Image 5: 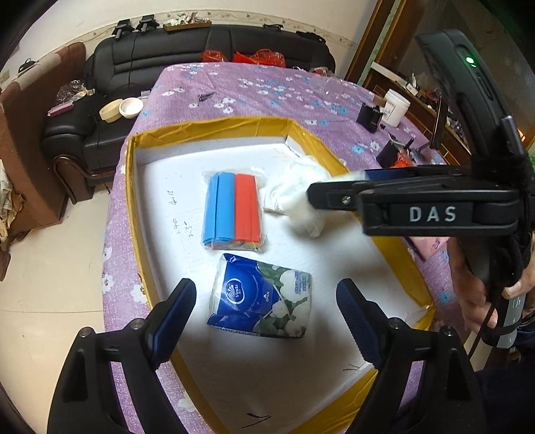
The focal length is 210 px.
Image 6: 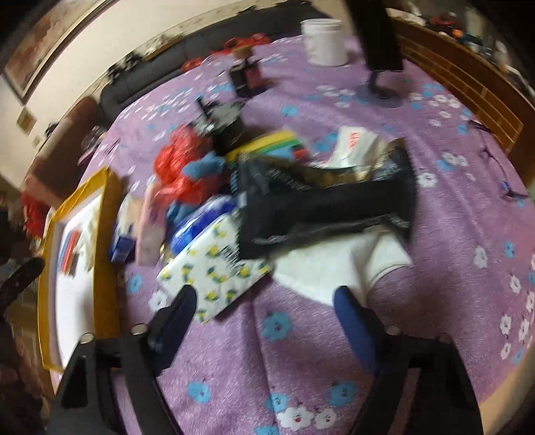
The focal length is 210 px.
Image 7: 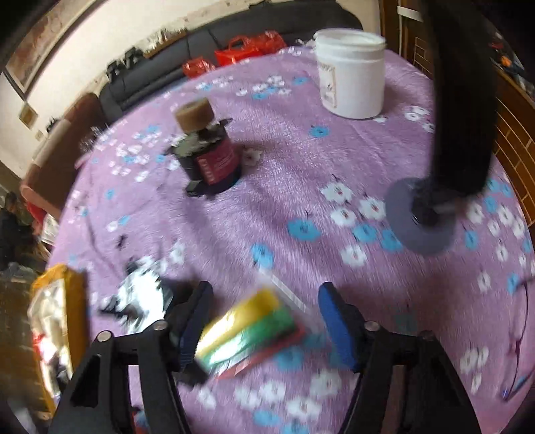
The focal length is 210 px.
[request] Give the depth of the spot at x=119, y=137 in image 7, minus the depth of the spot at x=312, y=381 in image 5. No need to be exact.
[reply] 262 mm
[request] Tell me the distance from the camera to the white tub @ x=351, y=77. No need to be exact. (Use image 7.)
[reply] 161 mm
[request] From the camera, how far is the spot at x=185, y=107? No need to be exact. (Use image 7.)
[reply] 155 mm
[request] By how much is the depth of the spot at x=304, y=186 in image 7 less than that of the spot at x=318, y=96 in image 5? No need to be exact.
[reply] 279 mm
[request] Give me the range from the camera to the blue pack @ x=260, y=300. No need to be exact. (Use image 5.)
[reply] 138 mm
